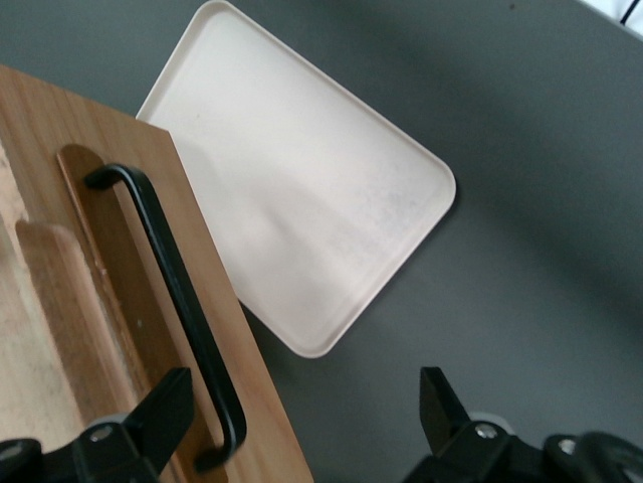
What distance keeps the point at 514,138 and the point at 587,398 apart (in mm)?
267

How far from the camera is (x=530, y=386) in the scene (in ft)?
1.29

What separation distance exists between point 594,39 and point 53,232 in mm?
460

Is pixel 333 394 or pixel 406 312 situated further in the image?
pixel 333 394

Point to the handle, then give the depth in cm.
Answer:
[183, 285], 20.2 cm

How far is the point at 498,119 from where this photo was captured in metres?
0.39

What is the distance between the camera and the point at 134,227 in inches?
9.02

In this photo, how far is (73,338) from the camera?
17.8 cm

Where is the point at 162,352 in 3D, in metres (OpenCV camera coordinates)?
(-0.088, 0.060, 0.207)

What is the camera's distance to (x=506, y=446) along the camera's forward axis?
0.302 feet

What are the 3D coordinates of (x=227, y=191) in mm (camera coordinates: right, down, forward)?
(-122, -62, 480)

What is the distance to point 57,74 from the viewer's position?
1.808ft

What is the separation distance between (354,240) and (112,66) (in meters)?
0.41

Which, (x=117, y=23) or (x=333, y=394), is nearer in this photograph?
(x=333, y=394)

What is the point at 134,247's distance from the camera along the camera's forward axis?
0.22 m

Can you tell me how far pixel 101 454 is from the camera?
3.53 inches

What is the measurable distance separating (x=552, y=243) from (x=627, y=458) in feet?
1.10

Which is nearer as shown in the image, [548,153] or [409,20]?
[548,153]
